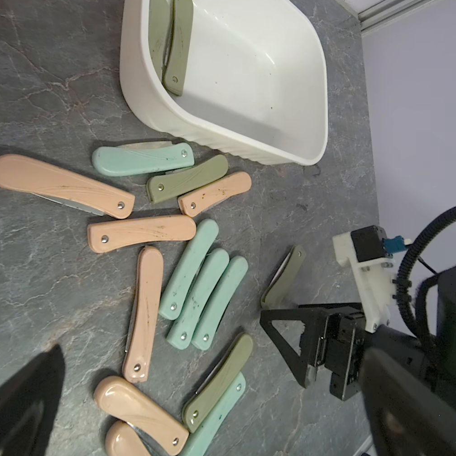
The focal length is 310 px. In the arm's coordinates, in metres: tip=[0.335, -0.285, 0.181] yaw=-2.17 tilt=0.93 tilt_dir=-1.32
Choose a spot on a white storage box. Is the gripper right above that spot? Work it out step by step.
White storage box: at (251, 107)
Where the gripper would land: (50, 306)
Gap right in the picture ≈ 0.210 m
Gap up in the picture ≈ 0.200 m
Picture right, in the arm's axes = (cos(yaw), sin(yaw)) = (cos(-2.17), sin(-2.17)) = (-0.564, -0.826)
Picture up, in the arm's axes = (-sin(yaw), cos(yaw)) = (0.826, -0.564)
Move = gap right × picture right + gap up × picture up = 0.210 × (-0.564, -0.826) + 0.200 × (0.826, -0.564) = (0.047, -0.286) m
Target = tip + move = (0.335, -0.285) + (0.047, -0.286) = (0.382, -0.571) m
Distance to move = √(0.047² + (-0.286)²) = 0.290 m
Lined up (within 0.02 m)? 0.290 ≥ 0.02, so no
